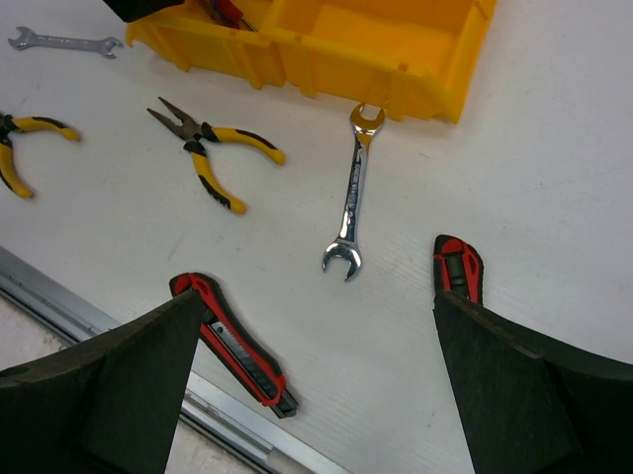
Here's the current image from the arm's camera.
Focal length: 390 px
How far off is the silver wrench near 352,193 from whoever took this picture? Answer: 358 mm
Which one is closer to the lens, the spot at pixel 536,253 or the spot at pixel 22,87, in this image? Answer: the spot at pixel 536,253
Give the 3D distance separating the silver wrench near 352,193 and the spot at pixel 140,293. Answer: 221 mm
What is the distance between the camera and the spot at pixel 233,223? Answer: 370 mm
